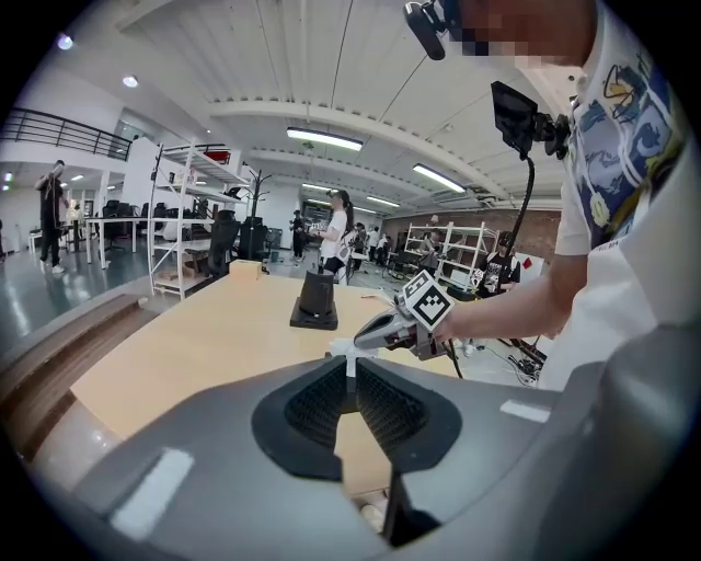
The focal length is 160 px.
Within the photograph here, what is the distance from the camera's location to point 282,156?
3389 millimetres

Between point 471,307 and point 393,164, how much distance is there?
4.080m

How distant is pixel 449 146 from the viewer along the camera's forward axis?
79.19 inches

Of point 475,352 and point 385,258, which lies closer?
point 475,352

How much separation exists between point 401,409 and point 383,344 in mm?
236

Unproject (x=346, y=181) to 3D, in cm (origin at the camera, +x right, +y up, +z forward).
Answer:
(-5.8, 303.3, 481.3)

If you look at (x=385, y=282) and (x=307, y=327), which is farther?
(x=385, y=282)

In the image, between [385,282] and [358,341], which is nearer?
[358,341]

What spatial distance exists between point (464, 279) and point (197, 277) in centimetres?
469.8

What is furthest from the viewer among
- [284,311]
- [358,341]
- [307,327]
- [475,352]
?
[475,352]

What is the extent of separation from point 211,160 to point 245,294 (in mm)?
2367

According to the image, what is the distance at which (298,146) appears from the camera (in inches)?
120.81

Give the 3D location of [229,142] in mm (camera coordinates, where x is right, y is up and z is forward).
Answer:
(-2469, 2785, 2409)

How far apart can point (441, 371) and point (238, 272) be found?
104.7cm

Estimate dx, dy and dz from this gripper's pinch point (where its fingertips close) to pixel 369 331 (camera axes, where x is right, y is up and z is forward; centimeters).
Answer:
(3.3, -5.4, 20.3)

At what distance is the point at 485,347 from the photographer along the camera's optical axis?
191.7cm

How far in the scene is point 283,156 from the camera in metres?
3.396

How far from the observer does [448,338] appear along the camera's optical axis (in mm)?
291

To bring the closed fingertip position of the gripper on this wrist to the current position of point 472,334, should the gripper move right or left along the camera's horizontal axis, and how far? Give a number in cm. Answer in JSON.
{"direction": "right", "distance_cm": 24.2}

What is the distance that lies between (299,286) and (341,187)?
5220 mm

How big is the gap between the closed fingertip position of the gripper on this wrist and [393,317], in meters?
0.226

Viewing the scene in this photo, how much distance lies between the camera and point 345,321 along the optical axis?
25.58 inches

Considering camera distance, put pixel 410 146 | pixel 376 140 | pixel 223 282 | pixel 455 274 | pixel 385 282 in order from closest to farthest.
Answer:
pixel 223 282 < pixel 410 146 < pixel 376 140 < pixel 455 274 < pixel 385 282

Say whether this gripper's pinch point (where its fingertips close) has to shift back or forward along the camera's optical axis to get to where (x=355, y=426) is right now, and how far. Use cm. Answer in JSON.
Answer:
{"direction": "forward", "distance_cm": 14.5}

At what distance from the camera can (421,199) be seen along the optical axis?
452.6 cm

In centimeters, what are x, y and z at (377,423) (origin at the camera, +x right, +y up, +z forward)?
(1.7, -8.8, 7.9)

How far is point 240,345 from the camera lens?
1.292 feet
